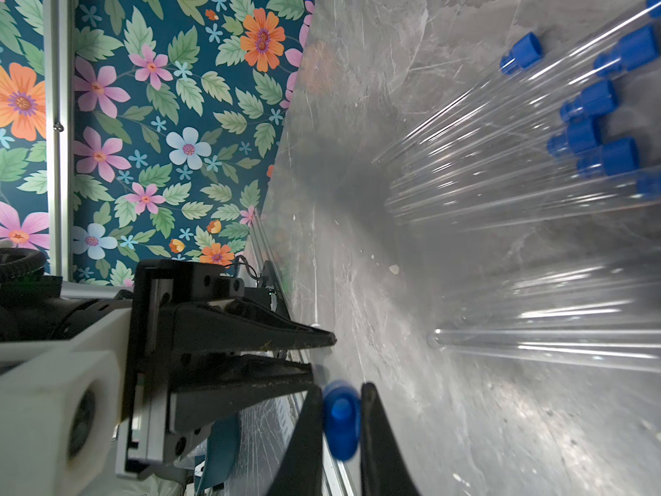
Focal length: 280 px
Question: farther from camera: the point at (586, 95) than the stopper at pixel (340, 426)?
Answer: Yep.

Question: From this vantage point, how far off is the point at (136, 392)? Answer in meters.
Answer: About 0.145 m.

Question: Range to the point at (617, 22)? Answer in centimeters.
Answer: About 13.8 cm.

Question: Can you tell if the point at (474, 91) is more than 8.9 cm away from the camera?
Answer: Yep.

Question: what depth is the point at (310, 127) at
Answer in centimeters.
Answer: About 47.1 cm.

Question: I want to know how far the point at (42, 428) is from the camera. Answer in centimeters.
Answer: About 7.3 cm.

